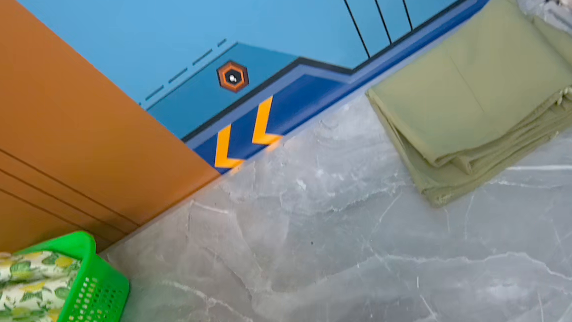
1. If this photo were flipped left-to-right, on which side would the cloth at pixel (510, 81) appear, right or left?
left
2. If a printed copy of the photo were rotated by 180 degrees once, where would the cloth at pixel (510, 81) be, right or left?
left
